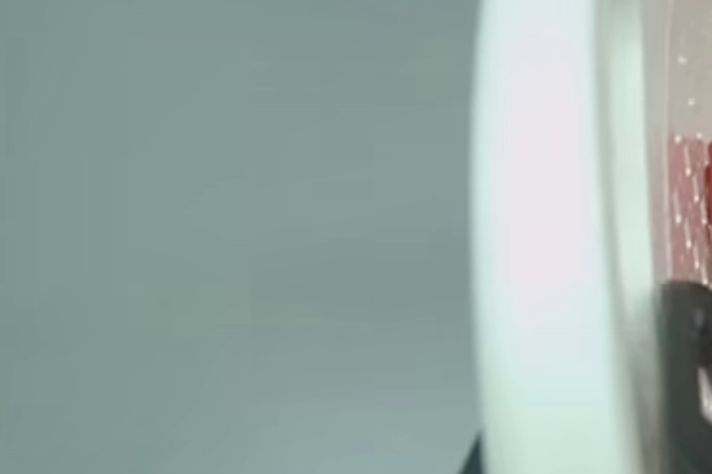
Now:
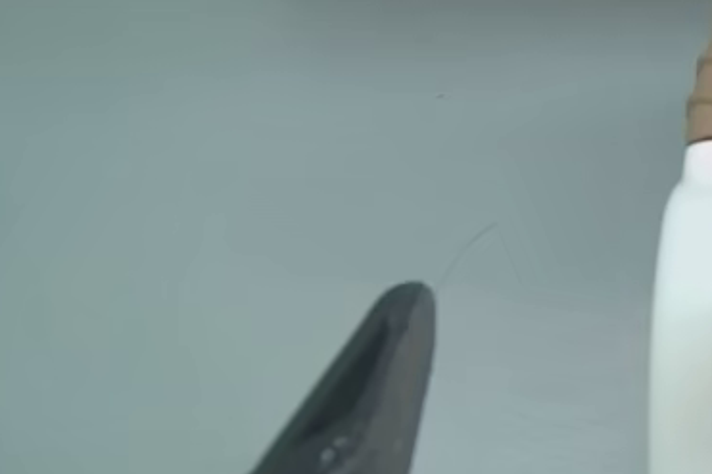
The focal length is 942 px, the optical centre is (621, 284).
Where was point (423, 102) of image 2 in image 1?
out of view
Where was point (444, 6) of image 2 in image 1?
out of view
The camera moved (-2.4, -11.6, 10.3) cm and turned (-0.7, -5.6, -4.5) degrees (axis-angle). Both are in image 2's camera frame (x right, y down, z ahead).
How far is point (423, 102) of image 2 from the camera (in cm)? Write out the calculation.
Match in image 1: out of view, so can't triangulate
Estimated depth ~ 31.1 cm
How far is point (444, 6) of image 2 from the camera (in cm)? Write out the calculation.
Match in image 1: out of view, so can't triangulate
Estimated depth ~ 31.8 cm
